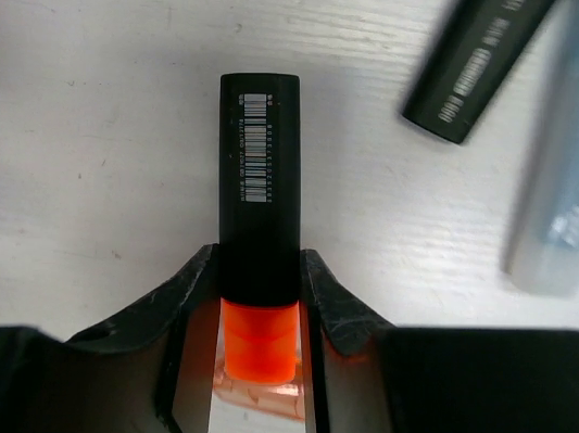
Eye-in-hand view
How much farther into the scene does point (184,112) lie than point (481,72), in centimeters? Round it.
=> 2
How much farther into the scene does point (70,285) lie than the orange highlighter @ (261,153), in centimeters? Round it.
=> 5
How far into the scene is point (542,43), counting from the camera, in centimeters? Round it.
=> 14
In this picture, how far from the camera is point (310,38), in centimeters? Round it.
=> 14
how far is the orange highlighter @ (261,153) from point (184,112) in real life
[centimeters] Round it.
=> 4
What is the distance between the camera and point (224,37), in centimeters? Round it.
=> 14
